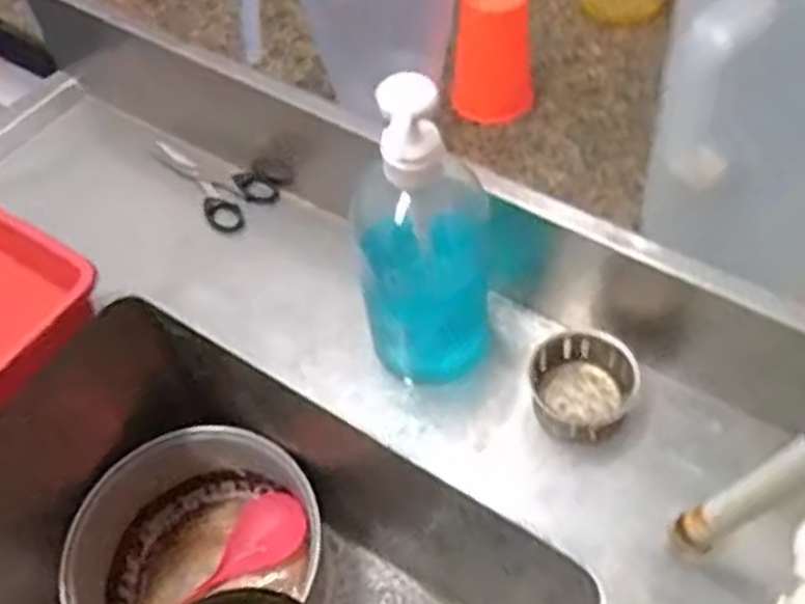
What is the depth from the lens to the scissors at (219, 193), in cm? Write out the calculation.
Opposite edges: (152, 151), (279, 190)
Real span parallel to the image plane ≈ 12.4 cm
Span in pixels = √((279 - 152)² + (190 - 151)²) = 133 px
Focal length ≈ 800 px
Distance from the camera = focal length · real span / span in pixels = 800 · 12.4 / 133 = 74.6 cm
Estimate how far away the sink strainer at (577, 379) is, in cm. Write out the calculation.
Opposite edges: (584, 329), (584, 442)
Real span parallel to the image plane ≈ 8.0 cm
Span in pixels = 442 - 329 = 113 px
Distance from the camera = focal length · real span / span in pixels = 800 · 8.0 / 113 = 56.6 cm
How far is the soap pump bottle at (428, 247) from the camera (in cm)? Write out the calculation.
Opposite edges: (420, 73), (420, 383)
Real span parallel to the image plane ≈ 20.2 cm
Span in pixels = 383 - 73 = 310 px
Distance from the camera = focal length · real span / span in pixels = 800 · 20.2 / 310 = 52.1 cm
